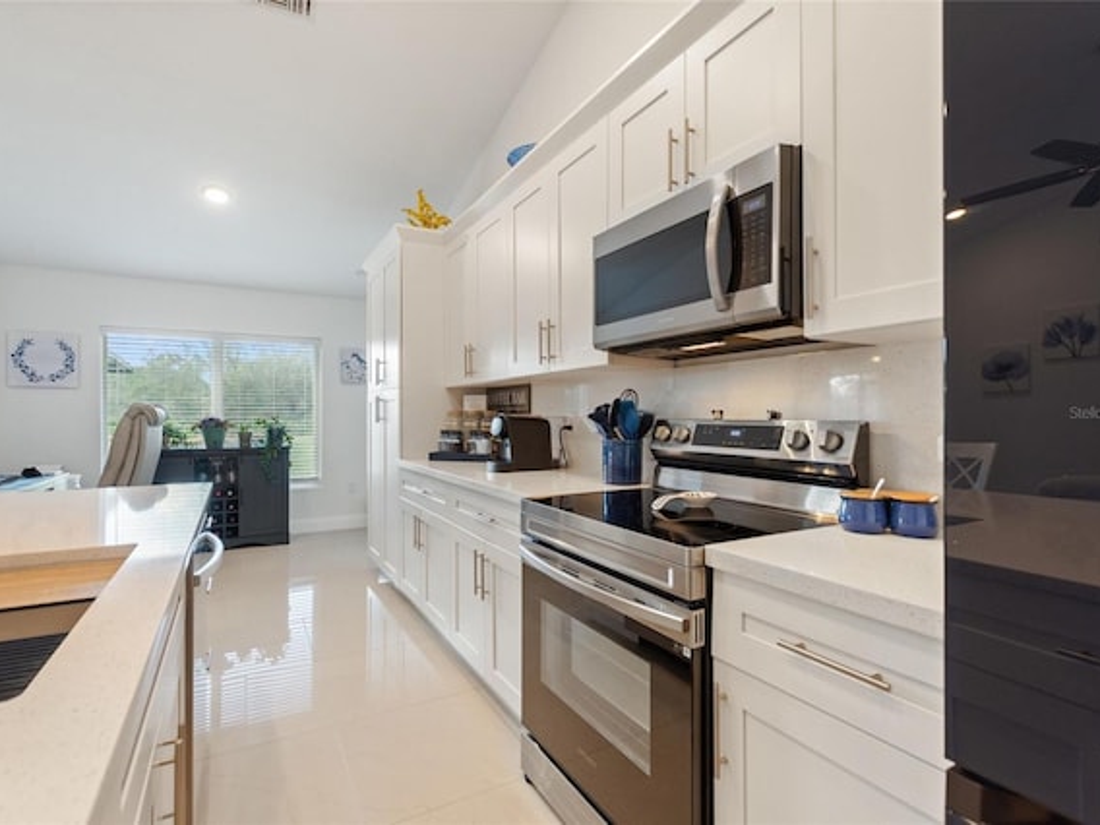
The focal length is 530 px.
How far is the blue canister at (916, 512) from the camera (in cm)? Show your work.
Endpoints: (889, 514), (938, 514)
Real span: about 10.9 cm
Span in the image = 938 - 889 = 49 px
Depth = focal length * real span / span in the image = 530 * 10.9 / 49 = 117.9 cm
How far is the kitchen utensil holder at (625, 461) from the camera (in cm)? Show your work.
Endpoints: (622, 439), (622, 485)
Real span: about 18.1 cm
Span in the image = 485 - 439 = 46 px
Depth = focal length * real span / span in the image = 530 * 18.1 / 46 = 208.5 cm
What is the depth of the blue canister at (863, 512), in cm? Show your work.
Endpoints: (837, 512), (888, 512)
Real span: about 11.6 cm
Span in the image = 888 - 837 = 51 px
Depth = focal length * real span / span in the image = 530 * 11.6 / 51 = 120.5 cm
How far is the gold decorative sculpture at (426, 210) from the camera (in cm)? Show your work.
Endpoints: (416, 191), (449, 225)
Real span: about 31.4 cm
Span in the image = sqrt((449 - 416)^2 + (225 - 191)^2) = 47 px
Depth = focal length * real span / span in the image = 530 * 31.4 / 47 = 354.1 cm
